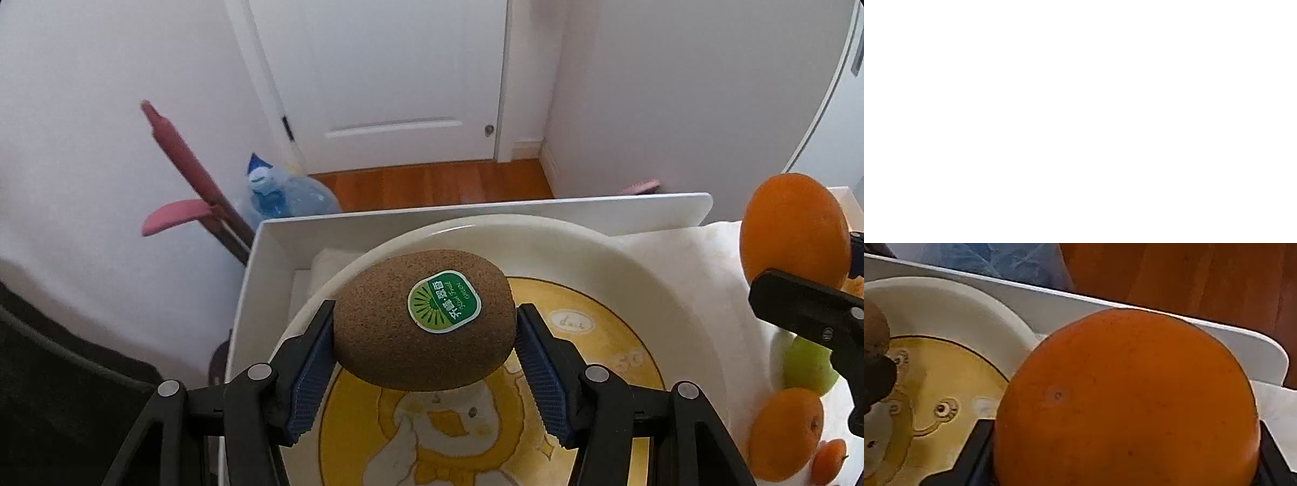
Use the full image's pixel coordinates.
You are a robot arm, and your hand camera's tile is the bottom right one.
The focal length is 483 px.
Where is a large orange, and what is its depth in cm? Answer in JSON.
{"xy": [1124, 442], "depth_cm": 8.2}
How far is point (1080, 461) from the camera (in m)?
0.082
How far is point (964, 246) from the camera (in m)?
0.784
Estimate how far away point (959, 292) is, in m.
0.213
